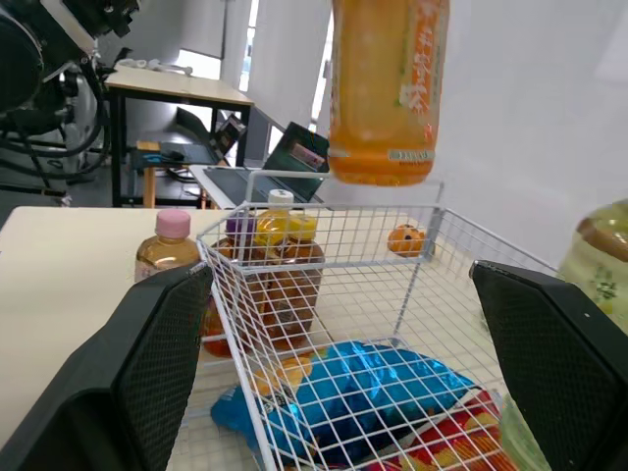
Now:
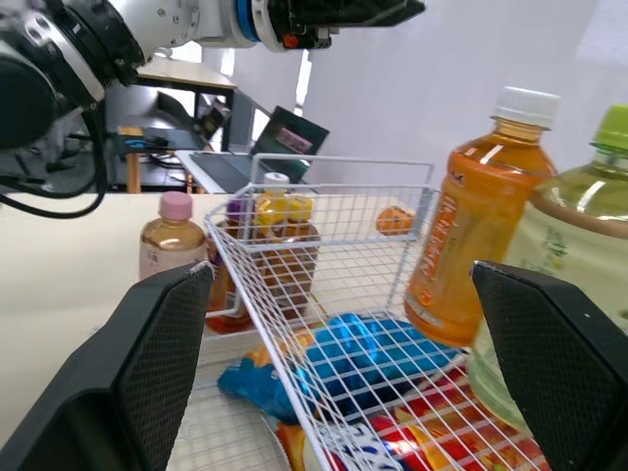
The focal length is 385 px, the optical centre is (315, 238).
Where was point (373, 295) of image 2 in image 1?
[378, 323]
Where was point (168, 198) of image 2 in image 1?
[164, 216]
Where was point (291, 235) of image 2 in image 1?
[291, 257]
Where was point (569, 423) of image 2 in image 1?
on the gripper
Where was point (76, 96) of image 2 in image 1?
moved
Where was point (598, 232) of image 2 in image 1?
out of view
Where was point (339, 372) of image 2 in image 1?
[335, 409]
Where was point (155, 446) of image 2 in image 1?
on the gripper
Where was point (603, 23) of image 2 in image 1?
out of view
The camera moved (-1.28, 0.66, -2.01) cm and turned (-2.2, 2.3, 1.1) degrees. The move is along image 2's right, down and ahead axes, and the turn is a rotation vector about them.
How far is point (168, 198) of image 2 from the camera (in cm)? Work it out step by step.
In image 1: (164, 216)
Lens distortion: small
With the camera's turn undone = (164, 216) rotated by (2.2, -2.3, -1.1) degrees = (145, 204)
Parallax in x = 145 - 168 = -23 px
Pixels from centre = 145 - 315 = -170 px
Depth = (focal length * move right - pixels from centre * move ahead) / parallax = (385 * (-1.28) - (-170) * (-2.01)) / (-23) = (-492.8 - 341.7) / (-23) = -834.5 / (-23) = 36.3 cm
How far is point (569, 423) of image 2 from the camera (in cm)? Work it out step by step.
In image 1: it moves with the camera, so can't triangulate
Depth by eye ~ 6.6 cm
